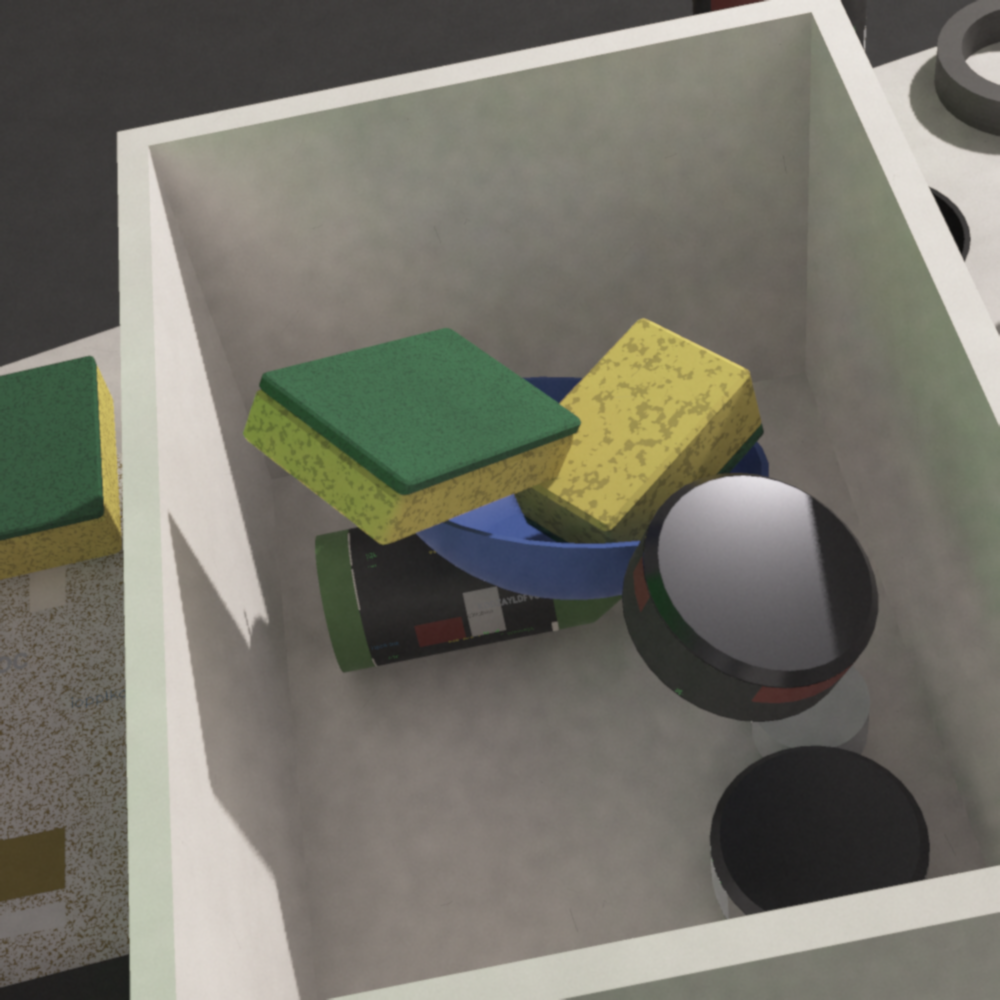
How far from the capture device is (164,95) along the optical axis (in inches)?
85.79

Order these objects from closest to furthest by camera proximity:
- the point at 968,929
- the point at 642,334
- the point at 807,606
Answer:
the point at 968,929, the point at 807,606, the point at 642,334

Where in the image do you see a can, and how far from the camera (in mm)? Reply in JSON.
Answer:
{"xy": [749, 597], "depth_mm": 578}

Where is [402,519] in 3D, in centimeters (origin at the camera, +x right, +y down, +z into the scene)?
(-3.2, 0.6, 56.2)

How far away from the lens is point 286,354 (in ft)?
2.615

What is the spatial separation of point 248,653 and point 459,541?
11.2cm

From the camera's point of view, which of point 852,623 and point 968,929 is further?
point 852,623

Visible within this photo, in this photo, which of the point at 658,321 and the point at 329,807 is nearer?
the point at 329,807

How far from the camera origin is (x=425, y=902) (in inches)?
27.92

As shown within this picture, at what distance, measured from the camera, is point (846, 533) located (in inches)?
23.68

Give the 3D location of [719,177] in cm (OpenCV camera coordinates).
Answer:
(9.7, -14.2, 75.4)

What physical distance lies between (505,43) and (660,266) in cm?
144.5

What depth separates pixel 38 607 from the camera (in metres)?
0.835

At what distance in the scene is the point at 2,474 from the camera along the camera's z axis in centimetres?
84.4

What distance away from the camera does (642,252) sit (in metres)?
0.781

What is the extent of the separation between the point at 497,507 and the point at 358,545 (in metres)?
0.064

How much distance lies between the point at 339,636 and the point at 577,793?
0.123 m

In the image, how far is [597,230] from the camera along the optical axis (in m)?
0.767
